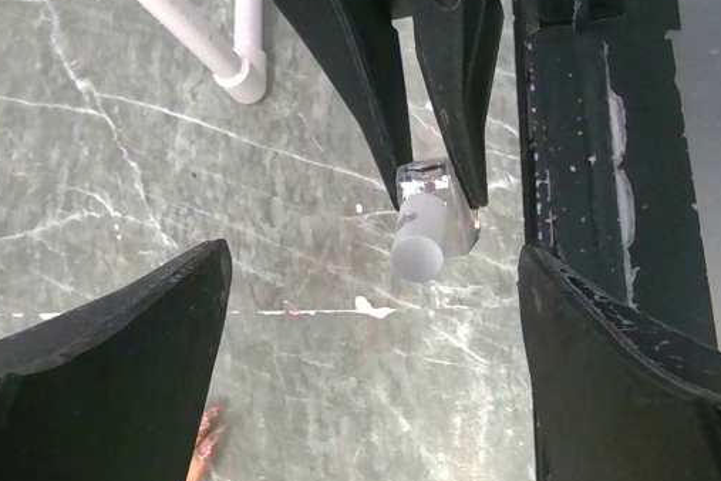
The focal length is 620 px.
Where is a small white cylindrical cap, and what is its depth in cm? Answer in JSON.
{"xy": [424, 218], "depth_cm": 18.2}
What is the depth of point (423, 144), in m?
0.518
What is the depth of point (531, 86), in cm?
51.1
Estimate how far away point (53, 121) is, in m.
0.613
